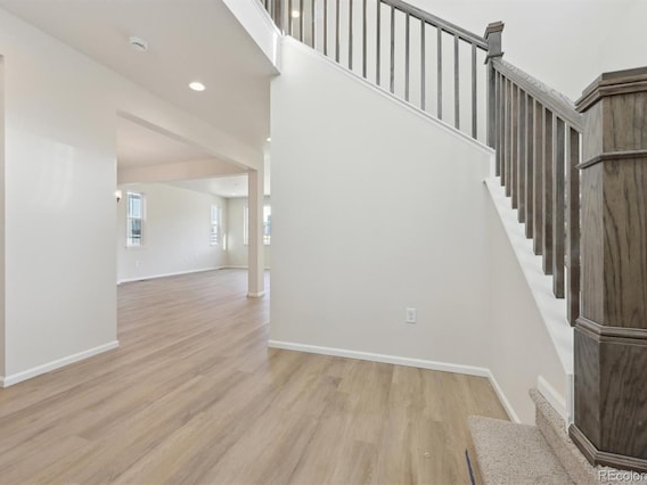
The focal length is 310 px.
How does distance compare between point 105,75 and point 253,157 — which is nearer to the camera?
point 105,75

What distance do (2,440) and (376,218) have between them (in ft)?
8.32

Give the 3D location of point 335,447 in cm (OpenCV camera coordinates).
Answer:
(5, 96, 145)

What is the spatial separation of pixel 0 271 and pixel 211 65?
85.5 inches

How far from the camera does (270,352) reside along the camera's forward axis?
105 inches

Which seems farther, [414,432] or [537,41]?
[537,41]

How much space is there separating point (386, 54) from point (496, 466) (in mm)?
3762

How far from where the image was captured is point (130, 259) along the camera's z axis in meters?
7.14

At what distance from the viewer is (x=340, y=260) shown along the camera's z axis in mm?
2612

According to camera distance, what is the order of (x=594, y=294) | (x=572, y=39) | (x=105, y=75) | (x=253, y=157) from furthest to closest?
(x=253, y=157) > (x=572, y=39) > (x=105, y=75) > (x=594, y=294)

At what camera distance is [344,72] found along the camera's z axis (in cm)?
261

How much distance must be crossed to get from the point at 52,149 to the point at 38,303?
44.3 inches

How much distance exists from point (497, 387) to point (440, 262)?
886 mm

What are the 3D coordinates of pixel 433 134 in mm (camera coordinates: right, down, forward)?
(833, -823, 2426)

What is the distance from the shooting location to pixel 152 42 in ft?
7.46

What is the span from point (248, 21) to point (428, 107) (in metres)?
1.96

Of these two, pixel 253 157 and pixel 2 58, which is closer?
pixel 2 58

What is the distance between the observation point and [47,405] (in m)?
1.72

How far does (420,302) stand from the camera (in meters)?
2.44

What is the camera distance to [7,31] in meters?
1.94

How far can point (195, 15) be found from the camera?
2.00m

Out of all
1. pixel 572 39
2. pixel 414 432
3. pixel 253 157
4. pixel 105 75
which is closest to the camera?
pixel 414 432

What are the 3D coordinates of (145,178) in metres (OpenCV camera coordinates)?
(-3.68, -1.32, 6.21)
